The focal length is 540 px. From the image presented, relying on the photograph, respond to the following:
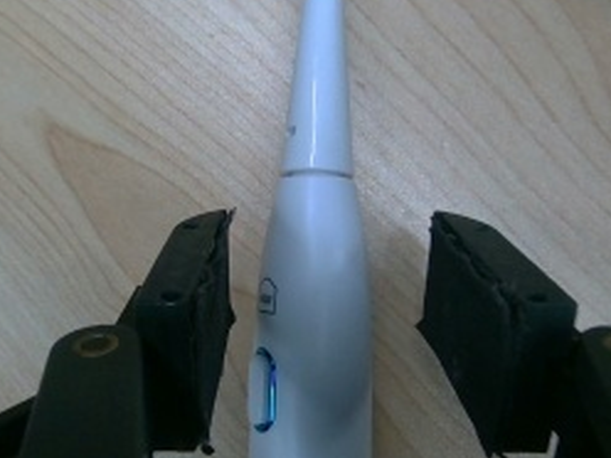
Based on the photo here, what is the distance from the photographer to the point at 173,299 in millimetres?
71

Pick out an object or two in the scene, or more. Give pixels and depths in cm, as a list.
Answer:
- electric toothbrush [314,331]: 10.1 cm

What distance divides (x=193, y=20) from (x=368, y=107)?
4.8 cm

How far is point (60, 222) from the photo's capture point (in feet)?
0.418

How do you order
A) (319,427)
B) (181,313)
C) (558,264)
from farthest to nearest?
(558,264)
(319,427)
(181,313)

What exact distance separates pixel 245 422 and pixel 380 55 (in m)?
0.091

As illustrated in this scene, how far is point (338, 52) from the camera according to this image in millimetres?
115

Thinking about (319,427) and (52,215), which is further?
(52,215)

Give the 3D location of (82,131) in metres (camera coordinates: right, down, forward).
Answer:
(-0.055, -0.024, 0.129)

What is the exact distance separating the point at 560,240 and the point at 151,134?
9.8 centimetres

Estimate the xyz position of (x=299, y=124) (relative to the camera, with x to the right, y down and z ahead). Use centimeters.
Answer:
(-0.1, -2.2, 11.1)

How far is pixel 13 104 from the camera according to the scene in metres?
0.130

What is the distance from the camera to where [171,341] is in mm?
70

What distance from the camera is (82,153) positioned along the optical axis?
0.128 meters

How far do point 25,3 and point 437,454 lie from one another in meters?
0.147

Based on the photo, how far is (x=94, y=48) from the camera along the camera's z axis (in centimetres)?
13.0

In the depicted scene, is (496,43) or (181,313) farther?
(496,43)

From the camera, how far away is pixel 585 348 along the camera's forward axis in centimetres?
6.7
